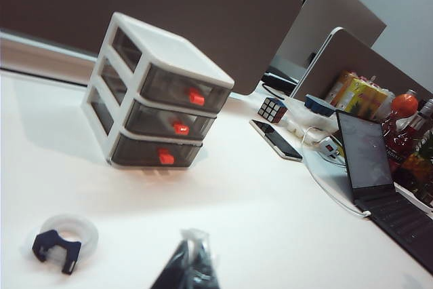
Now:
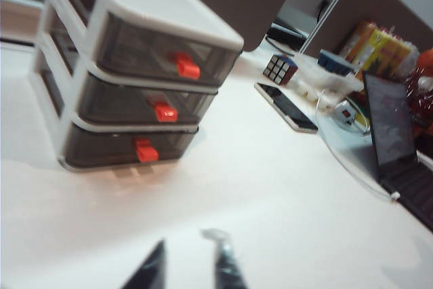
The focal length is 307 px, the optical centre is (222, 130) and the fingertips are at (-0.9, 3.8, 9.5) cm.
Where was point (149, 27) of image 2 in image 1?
[173, 72]
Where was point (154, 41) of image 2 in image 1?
[176, 81]
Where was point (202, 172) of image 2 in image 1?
[205, 178]
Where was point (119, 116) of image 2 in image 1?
[150, 130]
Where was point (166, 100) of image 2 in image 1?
[181, 121]
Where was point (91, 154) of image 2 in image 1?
[129, 156]
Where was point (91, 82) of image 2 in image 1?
[135, 106]
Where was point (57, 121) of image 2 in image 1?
[105, 135]
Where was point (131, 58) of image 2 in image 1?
[161, 91]
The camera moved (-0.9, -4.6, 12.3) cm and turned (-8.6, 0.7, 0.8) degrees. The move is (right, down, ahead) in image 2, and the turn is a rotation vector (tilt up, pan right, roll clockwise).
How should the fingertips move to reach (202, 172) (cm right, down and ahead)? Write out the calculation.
In image 1: (205, 178)
Lens distortion: small
Without the rotation = (205, 178) rotated by (8.6, -0.7, -0.8) degrees = (202, 132)
Parallax in y = 132 − 172 = -40 px
Pixels from centre = 132 − 130 = 2 px
Depth = (focal length × move down − pixels from centre × move ahead) ÷ parallax = (307 × (-4.6) − 2 × 12.3) ÷ (-40) = (-1412.2 − 24.6) ÷ (-40) = -1436.8 ÷ (-40) = 35.9 cm
Right of the camera = (x − centre x) × depth ÷ focal length = (202 − 222) × 35.9 ÷ 307 = -2.3 cm
Down from the camera = (y − centre y) × depth ÷ focal length = (172 − 130) × 35.9 ÷ 307 = 4.9 cm
From the fingertips = (right, down, depth) − fingertips = (-2.3, 4.9, 35.9) − (-0.9, 3.8, 9.5) = (-1.4, 1.1, 26.4) cm
Would the fingertips close on that exact spot? no
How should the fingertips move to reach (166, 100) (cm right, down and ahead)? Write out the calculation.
In image 1: (181, 121)
Lens distortion: small
Without the rotation = (181, 121) rotated by (8.6, -0.7, -0.8) degrees = (176, 75)
Parallax in y = 75 − 100 = -25 px
Pixels from centre = 75 − 130 = -55 px
Depth = (focal length × move down − pixels from centre × move ahead) ÷ parallax = (307 × (-4.6) − (-55) × 12.3) ÷ (-25) = (-1412.2 − (-676.5)) ÷ (-25) = -735.7 ÷ (-25) = 29.4 cm
Right of the camera = (x − centre x) × depth ÷ focal length = (166 − 222) × 29.4 ÷ 307 = -5.4 cm
Down from the camera = (y − centre y) × depth ÷ focal length = (100 − 130) × 29.4 ÷ 307 = -2.9 cm
From the fingertips = (right, down, depth) − fingertips = (-5.4, -2.9, 29.4) − (-0.9, 3.8, 9.5) = (-4.5, -6.7, 19.9) cm
Would the fingertips close on that exact spot? no
